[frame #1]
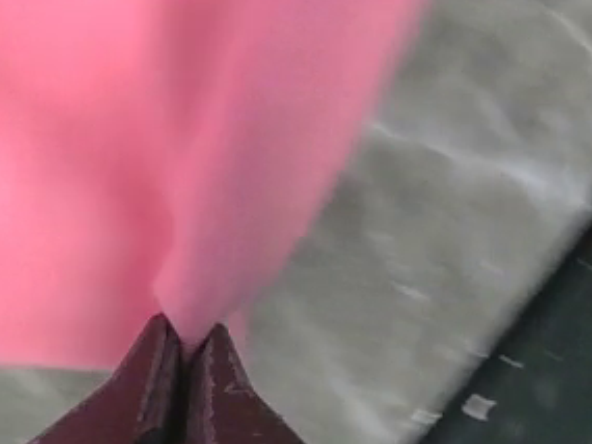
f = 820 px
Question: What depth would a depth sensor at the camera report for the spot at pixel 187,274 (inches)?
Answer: About 6.5 inches.

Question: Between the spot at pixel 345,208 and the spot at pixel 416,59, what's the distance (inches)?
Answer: About 1.3 inches.

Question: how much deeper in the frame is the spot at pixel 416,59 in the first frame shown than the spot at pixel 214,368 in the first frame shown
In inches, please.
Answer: About 2.2 inches.

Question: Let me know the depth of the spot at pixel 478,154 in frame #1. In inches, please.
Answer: About 7.0 inches.

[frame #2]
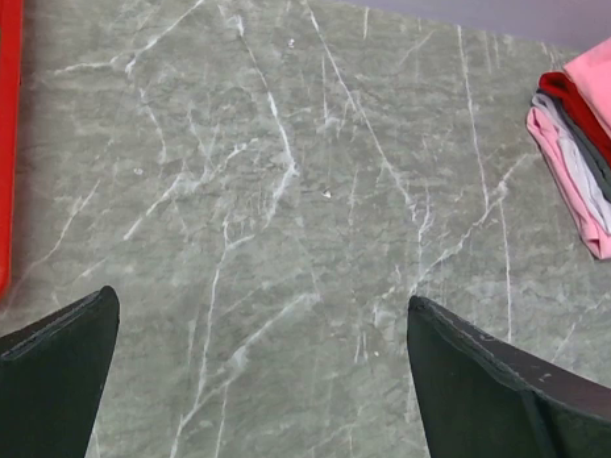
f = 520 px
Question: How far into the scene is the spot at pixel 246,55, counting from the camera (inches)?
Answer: About 21.8 inches.

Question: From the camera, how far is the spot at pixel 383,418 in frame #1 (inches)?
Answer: About 7.6 inches.

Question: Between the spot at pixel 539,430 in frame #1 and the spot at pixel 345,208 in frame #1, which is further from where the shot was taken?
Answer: The spot at pixel 539,430 in frame #1.

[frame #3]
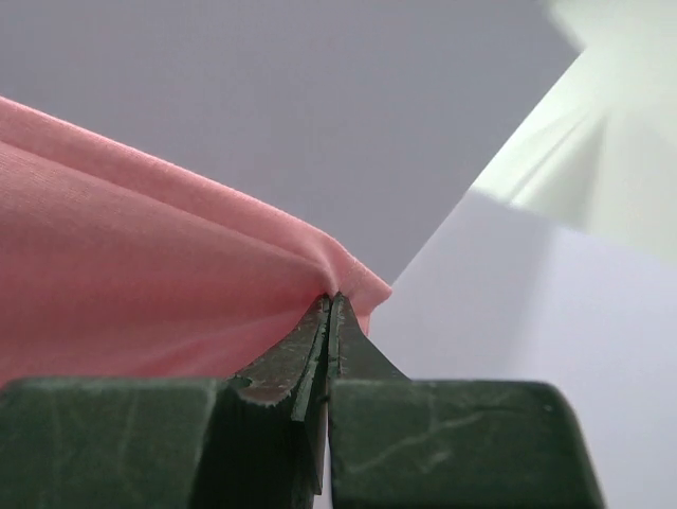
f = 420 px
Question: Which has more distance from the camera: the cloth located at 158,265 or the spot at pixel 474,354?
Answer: The spot at pixel 474,354.

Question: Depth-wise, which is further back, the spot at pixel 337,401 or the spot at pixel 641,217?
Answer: The spot at pixel 641,217.

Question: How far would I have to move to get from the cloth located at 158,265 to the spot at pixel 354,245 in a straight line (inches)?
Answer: About 25.5 inches.

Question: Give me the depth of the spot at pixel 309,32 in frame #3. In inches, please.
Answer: About 25.4 inches.

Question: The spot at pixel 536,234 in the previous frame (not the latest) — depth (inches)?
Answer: About 23.3 inches.

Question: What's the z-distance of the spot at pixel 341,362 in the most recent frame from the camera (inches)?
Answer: About 3.3 inches.

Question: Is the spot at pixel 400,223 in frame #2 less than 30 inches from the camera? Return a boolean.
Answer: True

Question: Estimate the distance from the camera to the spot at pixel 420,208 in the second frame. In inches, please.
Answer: About 21.4 inches.

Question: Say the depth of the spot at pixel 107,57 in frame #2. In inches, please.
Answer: About 19.0 inches.

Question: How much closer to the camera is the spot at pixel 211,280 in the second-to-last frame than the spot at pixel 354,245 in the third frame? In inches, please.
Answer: 14.6 inches.

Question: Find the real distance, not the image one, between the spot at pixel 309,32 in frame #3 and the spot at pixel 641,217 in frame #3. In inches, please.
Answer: About 22.7 inches.

